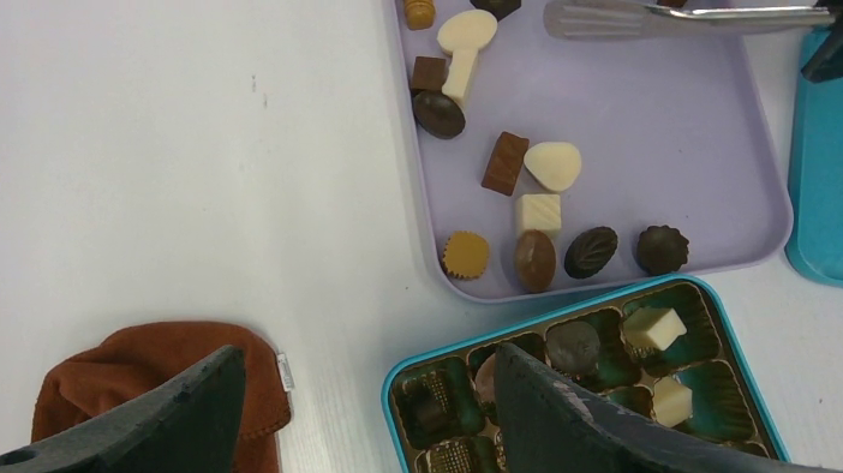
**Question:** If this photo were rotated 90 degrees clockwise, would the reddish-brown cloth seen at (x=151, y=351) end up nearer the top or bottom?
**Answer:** top

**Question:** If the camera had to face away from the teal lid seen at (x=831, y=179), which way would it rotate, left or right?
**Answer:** left

